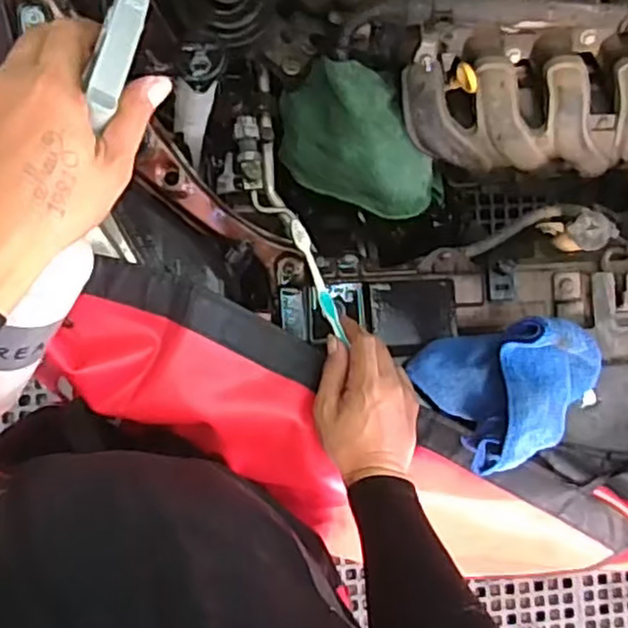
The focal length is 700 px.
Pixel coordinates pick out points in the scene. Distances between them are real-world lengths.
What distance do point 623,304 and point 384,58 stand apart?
366 mm

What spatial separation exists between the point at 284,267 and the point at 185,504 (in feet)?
1.127

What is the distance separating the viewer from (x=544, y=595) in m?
1.400

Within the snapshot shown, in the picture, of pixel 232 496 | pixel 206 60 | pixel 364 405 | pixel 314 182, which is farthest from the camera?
pixel 314 182

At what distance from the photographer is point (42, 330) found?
1.520 ft

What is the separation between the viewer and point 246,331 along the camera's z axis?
626mm

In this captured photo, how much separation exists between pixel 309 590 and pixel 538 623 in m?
1.173

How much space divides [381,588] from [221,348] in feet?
0.800

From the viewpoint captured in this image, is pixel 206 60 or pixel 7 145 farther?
pixel 206 60

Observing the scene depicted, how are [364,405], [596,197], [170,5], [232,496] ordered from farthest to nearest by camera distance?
1. [596,197]
2. [170,5]
3. [364,405]
4. [232,496]

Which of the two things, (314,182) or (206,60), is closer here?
(206,60)

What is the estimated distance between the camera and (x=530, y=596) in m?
1.402

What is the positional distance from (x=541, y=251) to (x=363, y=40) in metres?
0.319

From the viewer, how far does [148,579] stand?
34.1cm

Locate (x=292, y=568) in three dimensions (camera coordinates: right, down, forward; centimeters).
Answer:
(-1.4, 15.9, 43.3)

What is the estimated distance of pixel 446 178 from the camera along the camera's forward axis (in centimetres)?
87.6

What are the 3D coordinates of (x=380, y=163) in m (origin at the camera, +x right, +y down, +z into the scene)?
(0.072, -0.162, 0.750)

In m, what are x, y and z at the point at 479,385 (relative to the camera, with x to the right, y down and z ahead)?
(0.155, 0.067, 0.647)

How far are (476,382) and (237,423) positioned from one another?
225 millimetres

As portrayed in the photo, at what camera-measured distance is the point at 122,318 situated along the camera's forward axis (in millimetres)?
618

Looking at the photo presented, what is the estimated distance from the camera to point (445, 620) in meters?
0.489

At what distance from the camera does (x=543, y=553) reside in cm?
69.6

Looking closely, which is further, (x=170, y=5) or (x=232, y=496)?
(x=170, y=5)
